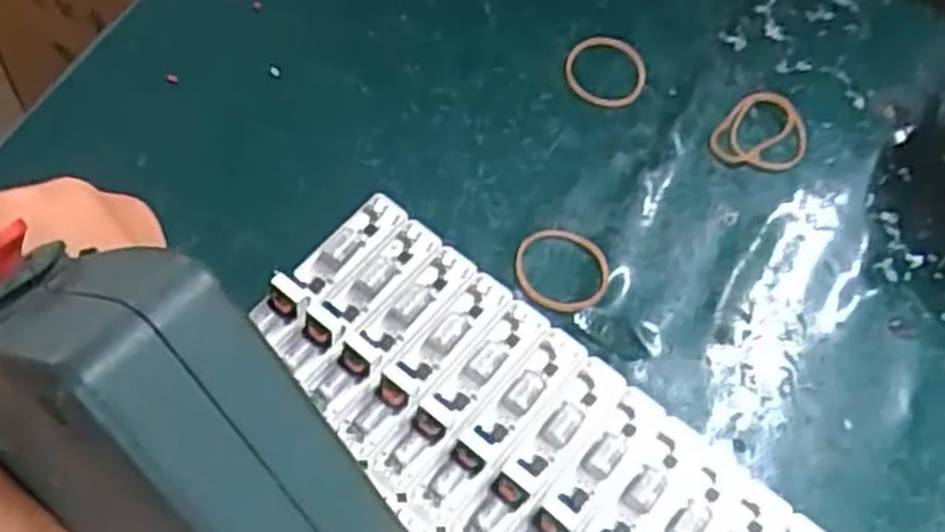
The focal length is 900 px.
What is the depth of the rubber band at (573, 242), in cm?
30.0
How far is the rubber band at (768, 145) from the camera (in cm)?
32.7
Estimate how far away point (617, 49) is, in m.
0.33
